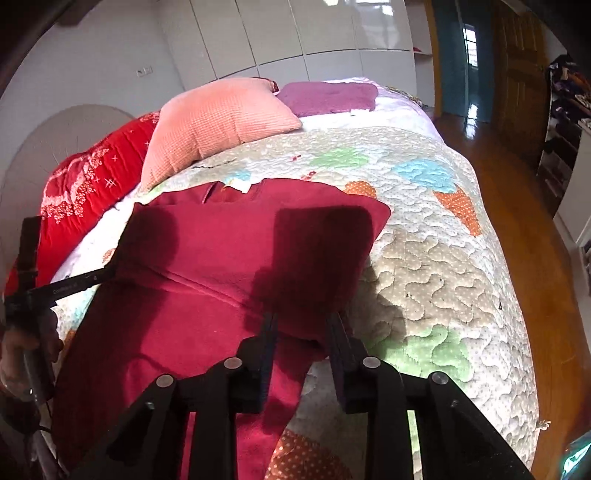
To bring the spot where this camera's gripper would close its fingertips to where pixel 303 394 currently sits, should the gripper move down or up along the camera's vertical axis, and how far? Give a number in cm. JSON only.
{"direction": "down", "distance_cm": 5.5}

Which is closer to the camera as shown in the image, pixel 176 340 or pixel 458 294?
pixel 458 294

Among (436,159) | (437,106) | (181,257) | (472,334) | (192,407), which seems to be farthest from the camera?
(437,106)

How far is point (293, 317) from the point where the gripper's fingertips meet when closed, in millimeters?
40

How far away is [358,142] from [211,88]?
425mm

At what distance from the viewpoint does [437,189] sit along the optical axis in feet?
0.791

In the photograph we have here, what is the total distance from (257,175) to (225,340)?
276mm

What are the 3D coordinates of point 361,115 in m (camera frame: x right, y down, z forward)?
(0.164, -0.372, 0.472)

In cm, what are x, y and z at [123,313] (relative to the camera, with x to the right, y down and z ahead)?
(-21.8, 6.4, 22.1)

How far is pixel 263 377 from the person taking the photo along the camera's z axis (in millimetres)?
76

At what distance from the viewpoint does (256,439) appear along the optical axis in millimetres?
119

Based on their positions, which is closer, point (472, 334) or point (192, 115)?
point (472, 334)

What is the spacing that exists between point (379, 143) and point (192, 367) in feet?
1.359

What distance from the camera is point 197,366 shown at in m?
0.163

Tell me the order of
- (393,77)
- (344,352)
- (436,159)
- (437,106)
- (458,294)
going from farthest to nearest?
(437,106), (393,77), (436,159), (458,294), (344,352)

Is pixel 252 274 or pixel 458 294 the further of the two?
pixel 252 274

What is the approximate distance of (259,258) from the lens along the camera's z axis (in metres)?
0.208

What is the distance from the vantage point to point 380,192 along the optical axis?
10.11 inches

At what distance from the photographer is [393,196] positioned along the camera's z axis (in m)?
0.248

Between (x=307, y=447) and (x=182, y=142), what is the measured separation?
1.837 ft

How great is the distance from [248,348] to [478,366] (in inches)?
6.35

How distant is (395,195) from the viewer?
248mm

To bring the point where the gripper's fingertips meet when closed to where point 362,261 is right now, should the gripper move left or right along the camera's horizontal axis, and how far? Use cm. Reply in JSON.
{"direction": "right", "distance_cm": 5.3}

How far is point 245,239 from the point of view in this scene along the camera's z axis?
0.224 m

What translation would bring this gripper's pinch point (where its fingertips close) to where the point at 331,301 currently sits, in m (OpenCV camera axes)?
(0.025, -0.007, 0.041)

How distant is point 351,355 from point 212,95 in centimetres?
59.4

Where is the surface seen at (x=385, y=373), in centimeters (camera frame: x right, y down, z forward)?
(3.1, 3.9, 6.9)
